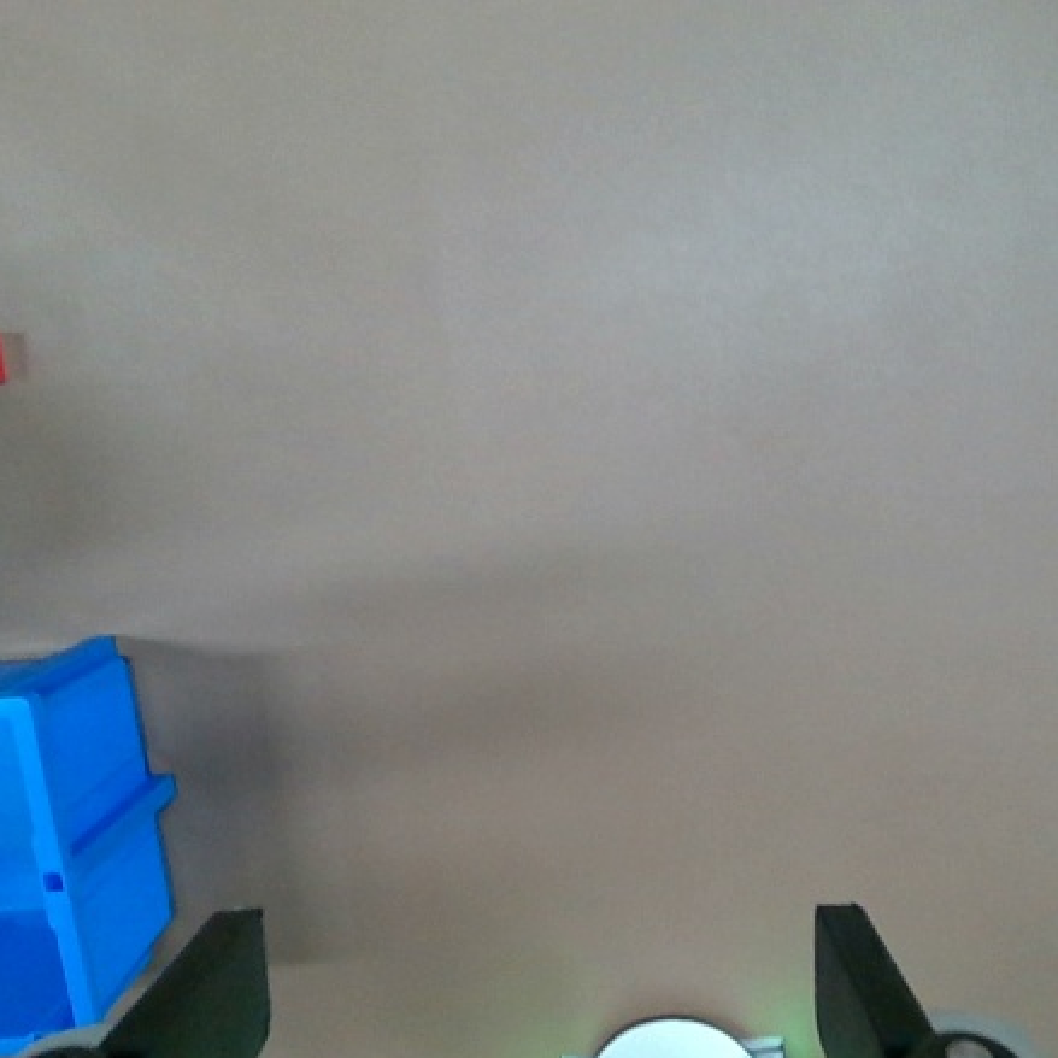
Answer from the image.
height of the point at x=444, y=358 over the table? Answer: 0.0 cm
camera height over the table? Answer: 67.5 cm
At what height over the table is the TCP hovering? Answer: 52.8 cm
